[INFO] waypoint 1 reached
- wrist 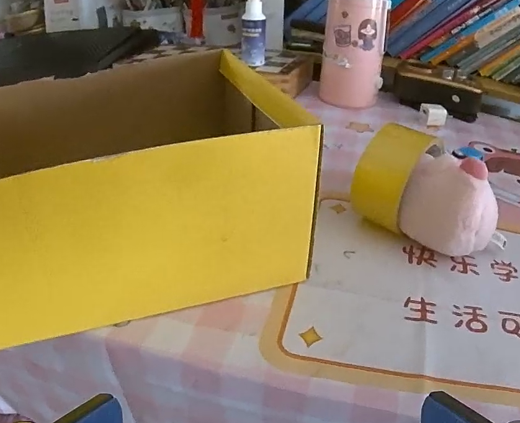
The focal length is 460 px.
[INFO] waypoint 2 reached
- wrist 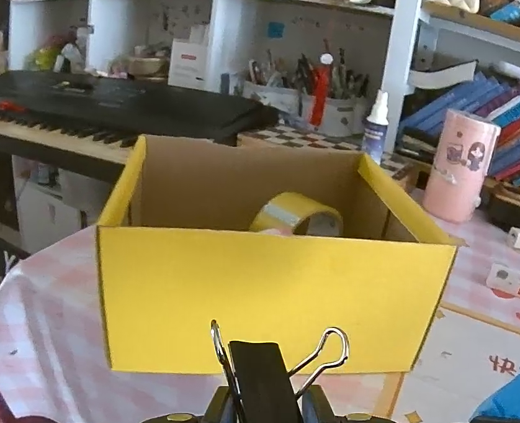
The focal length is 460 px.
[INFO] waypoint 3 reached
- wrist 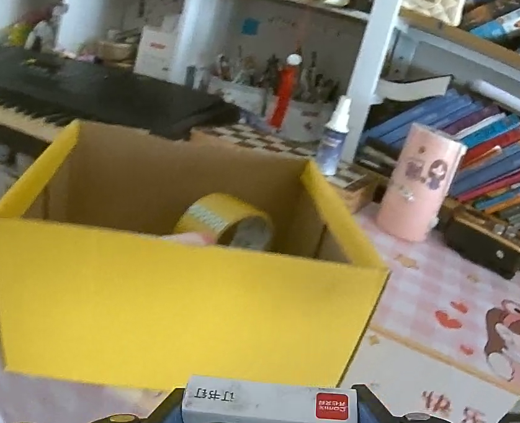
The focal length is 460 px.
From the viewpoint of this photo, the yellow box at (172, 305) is 26cm away.
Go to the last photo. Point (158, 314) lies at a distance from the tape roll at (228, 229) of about 13cm.
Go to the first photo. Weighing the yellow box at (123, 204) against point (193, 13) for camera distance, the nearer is the yellow box at (123, 204).
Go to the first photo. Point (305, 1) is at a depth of 77cm.
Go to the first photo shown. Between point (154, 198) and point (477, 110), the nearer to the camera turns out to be point (154, 198).
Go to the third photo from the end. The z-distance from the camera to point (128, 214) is 25cm.
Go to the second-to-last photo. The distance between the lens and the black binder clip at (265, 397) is 13cm.
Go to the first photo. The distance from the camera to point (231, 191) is 26cm.
